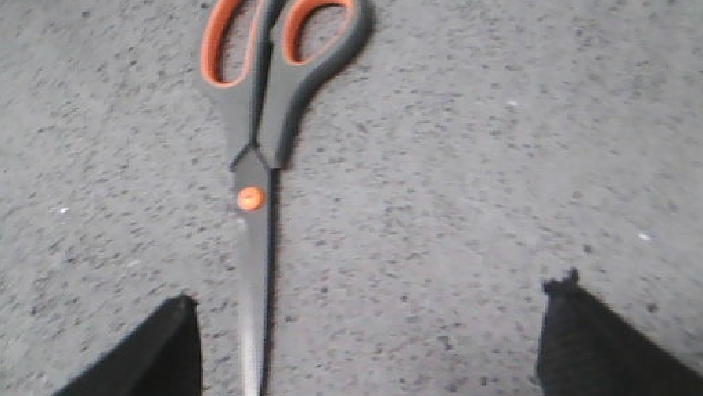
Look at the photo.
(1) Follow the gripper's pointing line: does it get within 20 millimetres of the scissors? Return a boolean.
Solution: False
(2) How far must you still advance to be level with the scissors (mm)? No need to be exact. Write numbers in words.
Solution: One hundred eighty-two millimetres
